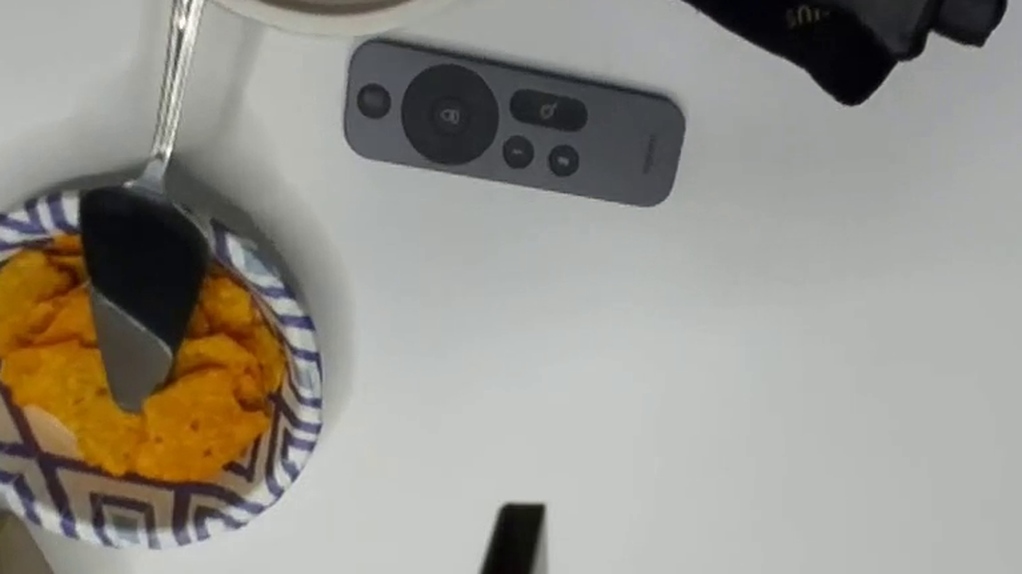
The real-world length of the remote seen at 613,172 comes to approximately 14.0 centimetres.
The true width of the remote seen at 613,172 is 4.8 centimetres.
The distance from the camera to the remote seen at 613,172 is 42.3 centimetres.
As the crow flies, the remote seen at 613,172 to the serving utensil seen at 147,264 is 19.0 centimetres.
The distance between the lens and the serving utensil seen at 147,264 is 36.8 centimetres.
